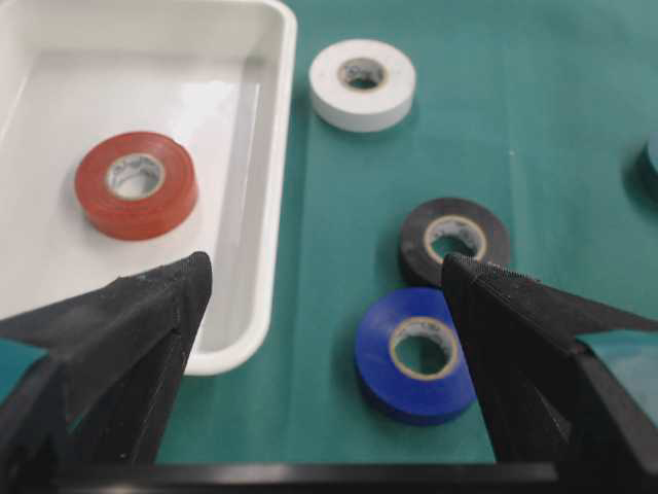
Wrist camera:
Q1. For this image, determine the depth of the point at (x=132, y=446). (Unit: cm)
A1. Around 12.4 centimetres.

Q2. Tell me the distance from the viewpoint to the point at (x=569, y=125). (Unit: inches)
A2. 18.6 inches or so.

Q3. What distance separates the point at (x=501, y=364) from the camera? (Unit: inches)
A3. Roughly 5.3 inches.

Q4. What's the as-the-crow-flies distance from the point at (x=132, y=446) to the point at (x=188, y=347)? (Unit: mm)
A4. The distance is about 31 millimetres.

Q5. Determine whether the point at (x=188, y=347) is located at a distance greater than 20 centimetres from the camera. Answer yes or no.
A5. No

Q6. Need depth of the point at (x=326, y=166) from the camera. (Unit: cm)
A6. It's 44.9 centimetres away.

